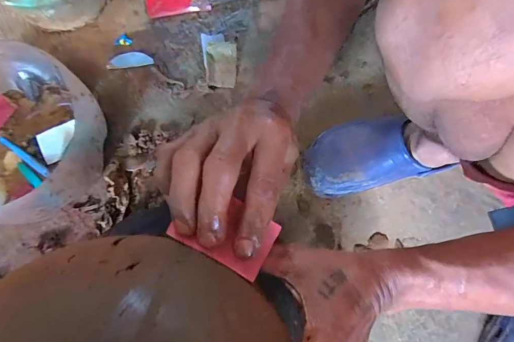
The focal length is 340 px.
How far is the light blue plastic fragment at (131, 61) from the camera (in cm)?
58.0
